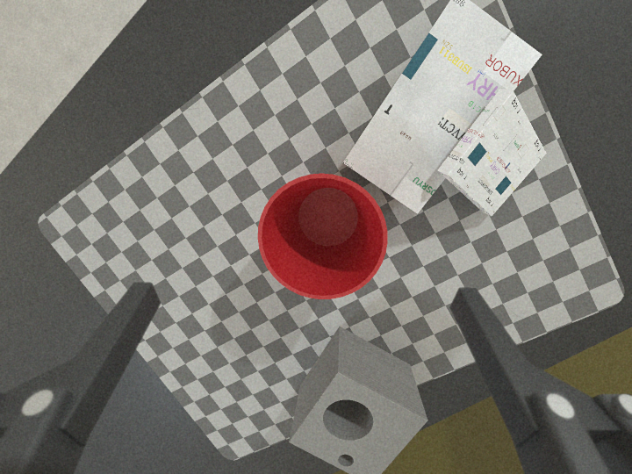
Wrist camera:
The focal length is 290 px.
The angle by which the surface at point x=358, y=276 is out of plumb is 9 degrees.
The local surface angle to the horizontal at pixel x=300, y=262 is 81 degrees.
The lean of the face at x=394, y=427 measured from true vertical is 90 degrees.
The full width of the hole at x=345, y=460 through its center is 1.5 cm.
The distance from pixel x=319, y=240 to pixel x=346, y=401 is 17.5 cm.
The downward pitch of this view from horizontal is 74 degrees.
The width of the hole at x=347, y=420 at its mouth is 4.5 cm.
